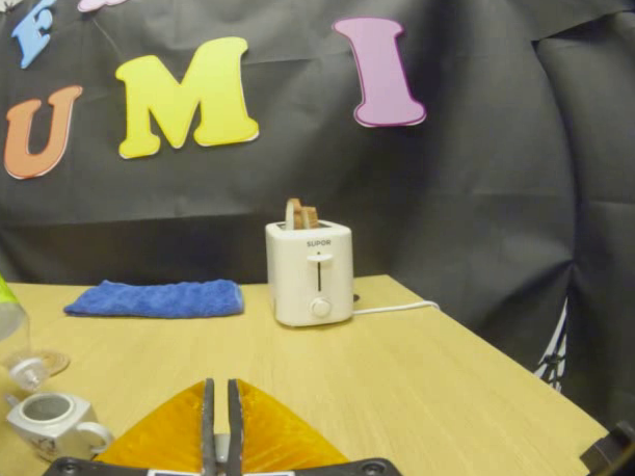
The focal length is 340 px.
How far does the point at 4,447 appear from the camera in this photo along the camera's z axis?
0.13m

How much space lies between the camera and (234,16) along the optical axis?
0.65 metres

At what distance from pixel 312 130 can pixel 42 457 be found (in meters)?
0.73

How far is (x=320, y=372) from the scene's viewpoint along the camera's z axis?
35.9cm

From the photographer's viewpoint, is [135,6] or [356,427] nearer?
[356,427]

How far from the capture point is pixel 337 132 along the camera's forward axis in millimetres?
657

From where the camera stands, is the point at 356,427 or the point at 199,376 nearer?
the point at 356,427

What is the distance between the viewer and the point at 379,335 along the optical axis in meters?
0.46

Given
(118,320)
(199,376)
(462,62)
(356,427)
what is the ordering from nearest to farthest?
(356,427) → (199,376) → (118,320) → (462,62)

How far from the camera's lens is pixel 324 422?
262mm

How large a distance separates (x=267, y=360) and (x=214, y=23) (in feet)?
2.82

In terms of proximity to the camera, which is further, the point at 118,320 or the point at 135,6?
the point at 135,6

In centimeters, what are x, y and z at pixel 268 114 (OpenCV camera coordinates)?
(-9.3, -30.2, 66.7)

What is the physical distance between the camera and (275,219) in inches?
27.40

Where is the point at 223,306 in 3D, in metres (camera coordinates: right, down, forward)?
(-0.160, 0.137, 0.554)

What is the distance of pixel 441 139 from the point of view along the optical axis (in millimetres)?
648

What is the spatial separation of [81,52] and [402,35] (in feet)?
2.95

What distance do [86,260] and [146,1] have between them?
2.928ft

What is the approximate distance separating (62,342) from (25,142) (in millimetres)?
768

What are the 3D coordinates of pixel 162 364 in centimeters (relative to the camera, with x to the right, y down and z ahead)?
(-18.6, 18.5, 35.8)

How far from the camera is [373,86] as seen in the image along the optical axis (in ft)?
2.04

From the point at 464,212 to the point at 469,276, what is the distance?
15.9 centimetres

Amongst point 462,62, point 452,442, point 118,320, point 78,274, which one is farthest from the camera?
point 78,274
